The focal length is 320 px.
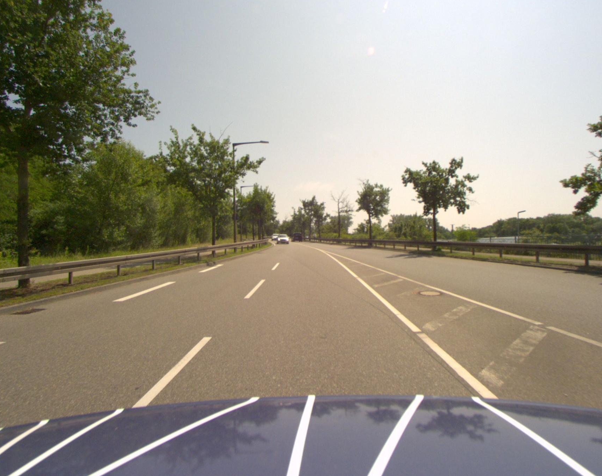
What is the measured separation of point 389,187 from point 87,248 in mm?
26243

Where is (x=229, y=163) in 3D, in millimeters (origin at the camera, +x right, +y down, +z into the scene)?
(-4245, -4423, 19203)

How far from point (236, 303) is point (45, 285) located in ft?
23.6

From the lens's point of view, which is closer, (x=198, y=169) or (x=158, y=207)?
(x=198, y=169)

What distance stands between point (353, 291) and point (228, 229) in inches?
1581

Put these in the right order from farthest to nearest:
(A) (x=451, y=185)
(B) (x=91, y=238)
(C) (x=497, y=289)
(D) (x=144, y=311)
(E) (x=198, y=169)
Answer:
(A) (x=451, y=185), (B) (x=91, y=238), (E) (x=198, y=169), (C) (x=497, y=289), (D) (x=144, y=311)

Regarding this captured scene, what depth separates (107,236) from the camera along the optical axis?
1950 cm

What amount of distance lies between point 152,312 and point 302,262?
10771 mm

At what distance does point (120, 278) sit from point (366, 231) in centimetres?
4340

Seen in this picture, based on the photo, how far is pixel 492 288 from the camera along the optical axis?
8.66 m

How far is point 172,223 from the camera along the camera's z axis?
26463 mm

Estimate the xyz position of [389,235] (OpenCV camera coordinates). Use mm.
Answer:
(11053, -288, 39334)

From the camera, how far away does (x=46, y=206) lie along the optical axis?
18.8 m

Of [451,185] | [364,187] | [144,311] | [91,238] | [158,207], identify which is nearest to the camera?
[144,311]

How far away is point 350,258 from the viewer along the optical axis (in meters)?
19.3

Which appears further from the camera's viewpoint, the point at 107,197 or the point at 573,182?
the point at 107,197

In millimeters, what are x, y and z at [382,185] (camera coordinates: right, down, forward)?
(8675, -5598, 33615)

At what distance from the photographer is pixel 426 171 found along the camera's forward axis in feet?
69.9

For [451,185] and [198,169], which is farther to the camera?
[451,185]

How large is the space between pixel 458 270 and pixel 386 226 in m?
36.8

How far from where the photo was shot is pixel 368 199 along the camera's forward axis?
106 feet

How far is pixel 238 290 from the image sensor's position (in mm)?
9774

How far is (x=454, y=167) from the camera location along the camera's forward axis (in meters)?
20.6
